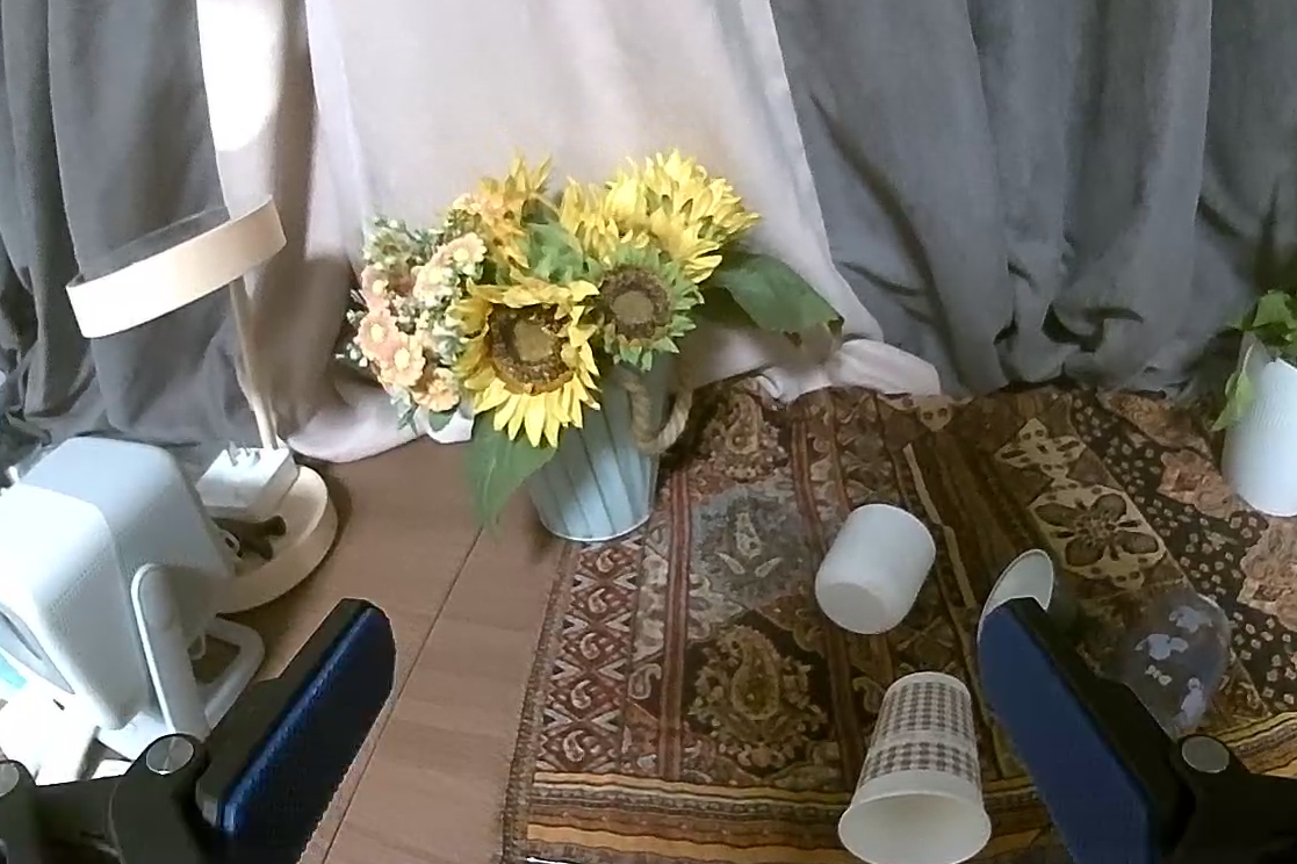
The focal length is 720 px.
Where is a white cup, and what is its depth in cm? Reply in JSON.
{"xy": [878, 563], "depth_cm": 42.1}
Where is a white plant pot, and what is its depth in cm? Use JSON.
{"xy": [1284, 447], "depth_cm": 44.1}
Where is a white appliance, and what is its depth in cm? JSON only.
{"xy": [98, 568], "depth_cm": 28.5}
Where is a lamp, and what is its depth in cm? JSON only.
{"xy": [168, 270], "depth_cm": 35.2}
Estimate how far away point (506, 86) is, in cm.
49.3
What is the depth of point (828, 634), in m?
0.45
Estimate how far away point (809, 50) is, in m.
0.52
